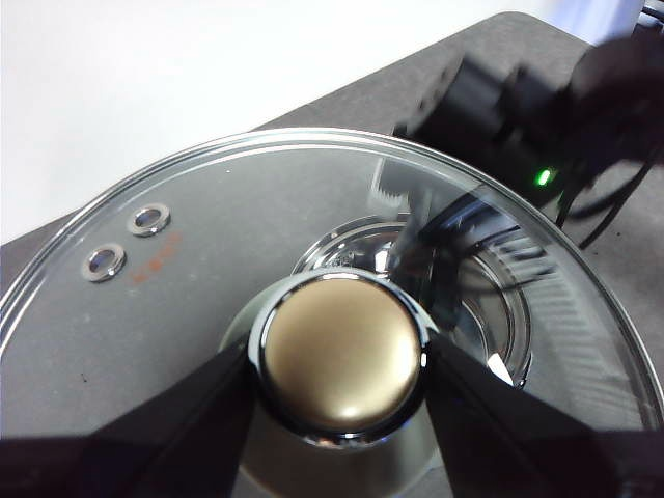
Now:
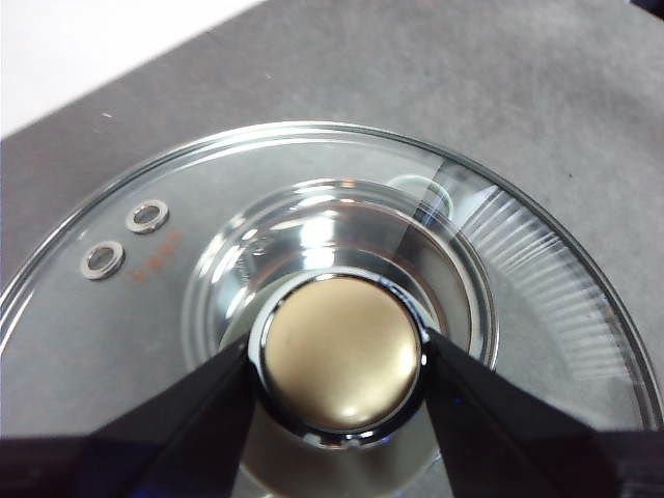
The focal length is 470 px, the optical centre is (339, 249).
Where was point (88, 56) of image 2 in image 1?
[217, 118]
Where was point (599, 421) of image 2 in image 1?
hidden
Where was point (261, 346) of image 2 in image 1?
moved
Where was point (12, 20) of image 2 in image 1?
[169, 87]
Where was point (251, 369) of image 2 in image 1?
on the gripper
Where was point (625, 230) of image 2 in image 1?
out of view
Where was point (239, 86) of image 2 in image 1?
hidden
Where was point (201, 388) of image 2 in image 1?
on the gripper
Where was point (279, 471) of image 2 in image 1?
moved
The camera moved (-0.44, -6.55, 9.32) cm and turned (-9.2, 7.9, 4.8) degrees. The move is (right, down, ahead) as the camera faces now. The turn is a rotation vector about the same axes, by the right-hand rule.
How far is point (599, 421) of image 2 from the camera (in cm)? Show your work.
Match in image 1: hidden, so can't triangulate
Depth: about 45.3 cm
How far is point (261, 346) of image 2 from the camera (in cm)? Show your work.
Match in image 1: it moved, so can't triangulate
Depth: about 10.8 cm
